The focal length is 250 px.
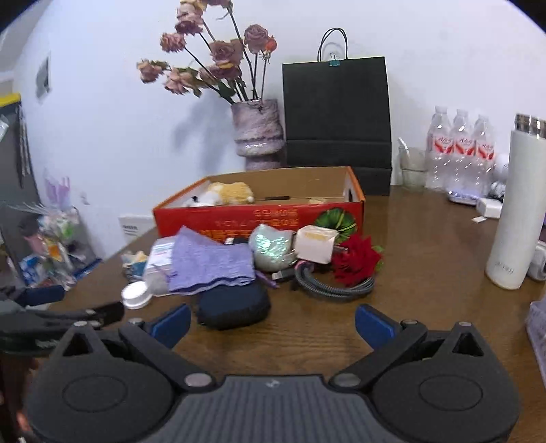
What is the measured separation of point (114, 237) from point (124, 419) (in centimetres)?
155.0

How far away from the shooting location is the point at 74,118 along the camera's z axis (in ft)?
3.224

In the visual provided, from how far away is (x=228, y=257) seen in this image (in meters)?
0.271

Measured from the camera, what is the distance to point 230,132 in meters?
0.742

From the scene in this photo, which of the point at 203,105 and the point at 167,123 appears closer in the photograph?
the point at 203,105

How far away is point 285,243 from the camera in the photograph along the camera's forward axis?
29.0 cm

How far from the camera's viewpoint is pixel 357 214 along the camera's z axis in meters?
0.318

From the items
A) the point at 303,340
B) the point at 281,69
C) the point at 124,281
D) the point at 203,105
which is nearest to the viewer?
the point at 303,340

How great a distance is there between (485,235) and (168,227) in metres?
0.550

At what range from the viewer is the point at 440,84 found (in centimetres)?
44.3

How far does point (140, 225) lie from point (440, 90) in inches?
51.17

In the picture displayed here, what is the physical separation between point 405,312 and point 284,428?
231 mm

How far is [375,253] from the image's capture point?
0.262 meters

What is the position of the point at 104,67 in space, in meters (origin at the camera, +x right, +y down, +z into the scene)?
(-0.798, -0.834, 0.763)

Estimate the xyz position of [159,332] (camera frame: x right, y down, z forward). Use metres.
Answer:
(-0.048, 0.036, 0.094)

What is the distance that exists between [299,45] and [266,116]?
0.242m

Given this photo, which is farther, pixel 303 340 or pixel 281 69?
pixel 281 69

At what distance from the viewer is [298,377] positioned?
0.186 ft

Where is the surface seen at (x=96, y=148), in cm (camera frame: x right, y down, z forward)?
(-92.8, -50.6, 101.3)

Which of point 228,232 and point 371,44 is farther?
point 371,44

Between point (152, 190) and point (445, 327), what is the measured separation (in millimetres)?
1099

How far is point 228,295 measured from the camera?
0.238 metres

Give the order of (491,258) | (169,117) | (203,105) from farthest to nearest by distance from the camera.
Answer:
1. (169,117)
2. (203,105)
3. (491,258)
